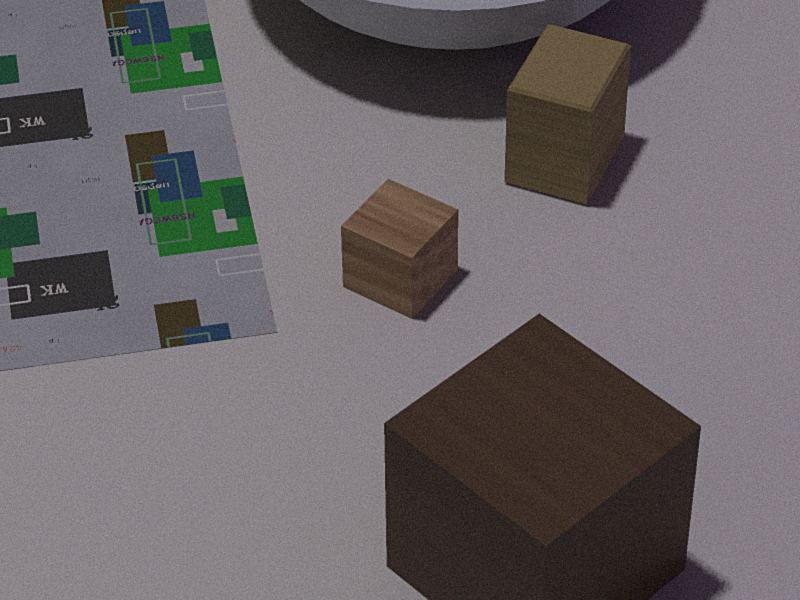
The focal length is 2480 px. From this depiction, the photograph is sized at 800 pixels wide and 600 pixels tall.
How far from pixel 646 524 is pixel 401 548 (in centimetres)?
6.8

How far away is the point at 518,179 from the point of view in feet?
2.571

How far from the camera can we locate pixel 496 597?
2.093 ft

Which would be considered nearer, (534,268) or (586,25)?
(534,268)

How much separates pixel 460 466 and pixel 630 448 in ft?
0.143

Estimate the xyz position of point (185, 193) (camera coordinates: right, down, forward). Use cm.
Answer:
(-6.8, -3.4, 78.6)

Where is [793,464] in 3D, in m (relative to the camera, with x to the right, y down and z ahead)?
(0.111, 0.047, 0.702)

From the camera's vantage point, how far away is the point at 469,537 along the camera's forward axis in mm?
633

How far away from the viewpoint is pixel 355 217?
0.740 m

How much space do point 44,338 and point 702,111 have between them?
230mm

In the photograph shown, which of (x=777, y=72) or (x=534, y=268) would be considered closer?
(x=534, y=268)

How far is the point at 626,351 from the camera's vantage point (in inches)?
28.90

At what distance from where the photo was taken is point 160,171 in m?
0.793

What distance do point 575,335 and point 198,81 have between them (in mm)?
170

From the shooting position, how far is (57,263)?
763 millimetres

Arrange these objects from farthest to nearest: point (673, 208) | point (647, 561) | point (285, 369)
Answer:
1. point (673, 208)
2. point (285, 369)
3. point (647, 561)

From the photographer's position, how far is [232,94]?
0.821 metres
